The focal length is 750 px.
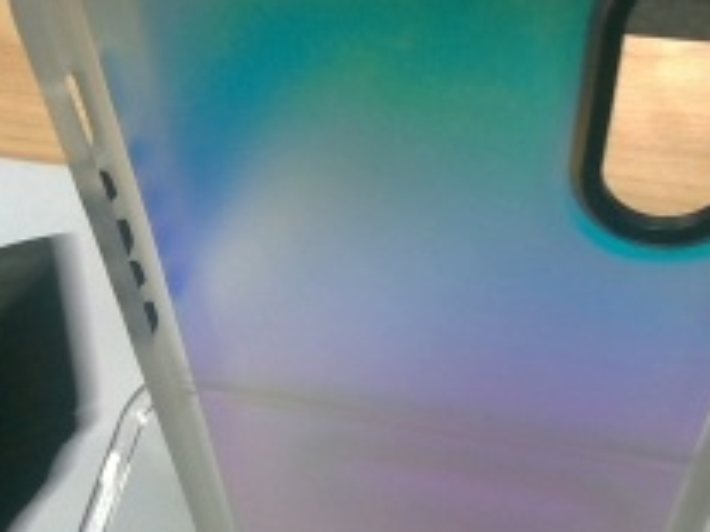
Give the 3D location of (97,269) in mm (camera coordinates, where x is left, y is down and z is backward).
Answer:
(74, 1, -218)

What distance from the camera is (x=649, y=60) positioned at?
0.257 m

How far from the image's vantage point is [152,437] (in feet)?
0.617

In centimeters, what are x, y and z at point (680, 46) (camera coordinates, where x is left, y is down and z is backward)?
(-11.4, -7.7, -25.8)

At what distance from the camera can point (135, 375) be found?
0.198m

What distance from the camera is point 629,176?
0.766ft

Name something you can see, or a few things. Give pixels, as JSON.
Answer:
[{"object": "iridescent teal-to-pink phone case", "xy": [437, 266]}]

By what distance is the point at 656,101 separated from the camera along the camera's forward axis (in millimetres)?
247

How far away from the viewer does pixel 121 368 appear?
0.655ft

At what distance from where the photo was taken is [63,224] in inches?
8.98

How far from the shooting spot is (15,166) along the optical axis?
0.243 metres
